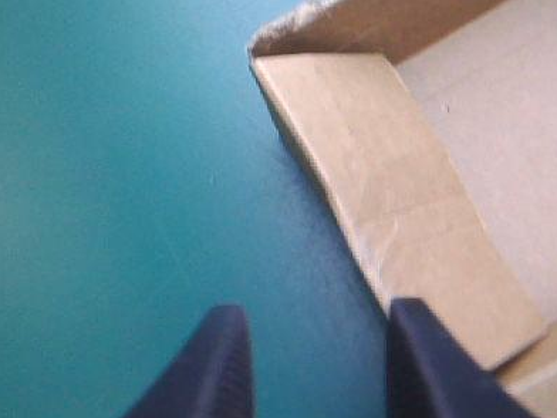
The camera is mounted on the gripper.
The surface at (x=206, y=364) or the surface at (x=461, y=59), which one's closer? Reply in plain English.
Comparing how far the surface at (x=461, y=59) and the surface at (x=206, y=364) are from the camera, the nearer is the surface at (x=206, y=364).
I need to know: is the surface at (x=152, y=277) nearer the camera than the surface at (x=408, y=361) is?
no
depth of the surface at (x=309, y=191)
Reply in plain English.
Seen from the camera, the surface at (x=309, y=191) lies at a depth of 417mm.
